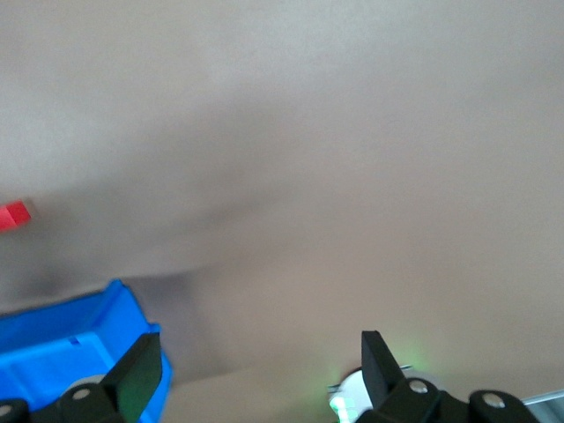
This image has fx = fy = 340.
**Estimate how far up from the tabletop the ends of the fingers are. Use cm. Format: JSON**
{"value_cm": 41.4}

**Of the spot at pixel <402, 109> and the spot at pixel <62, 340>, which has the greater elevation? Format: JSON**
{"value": "spot at pixel <62, 340>"}

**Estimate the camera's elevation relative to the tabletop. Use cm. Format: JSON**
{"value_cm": 54.2}

